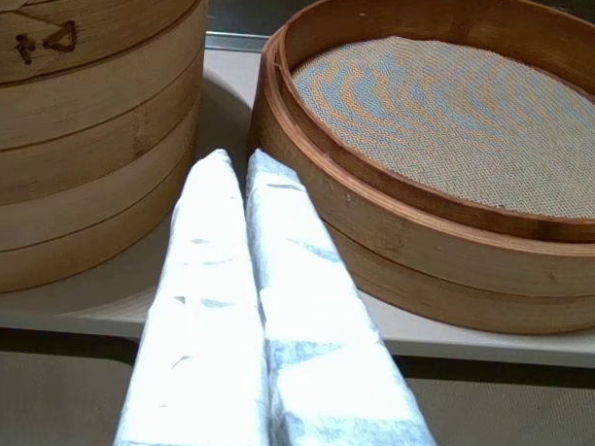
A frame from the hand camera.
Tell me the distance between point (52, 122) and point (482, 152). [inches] 10.6
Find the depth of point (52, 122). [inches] 9.8
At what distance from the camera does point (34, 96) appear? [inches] 9.2
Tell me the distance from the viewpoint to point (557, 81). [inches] 18.9
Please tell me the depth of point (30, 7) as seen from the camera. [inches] 8.1
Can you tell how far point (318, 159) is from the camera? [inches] 13.4
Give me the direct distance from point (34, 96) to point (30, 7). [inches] 1.6
